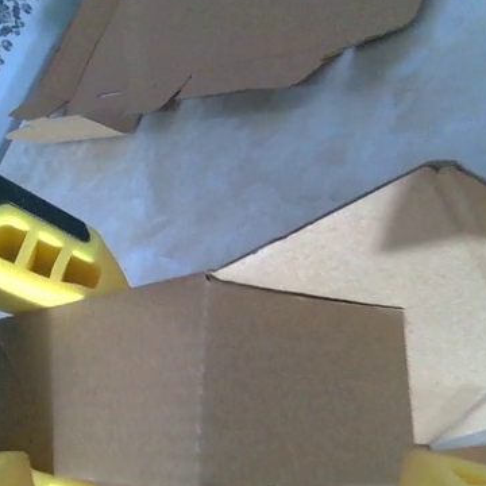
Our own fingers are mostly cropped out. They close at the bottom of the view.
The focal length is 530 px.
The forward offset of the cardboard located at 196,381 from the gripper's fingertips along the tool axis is 3 centimetres.
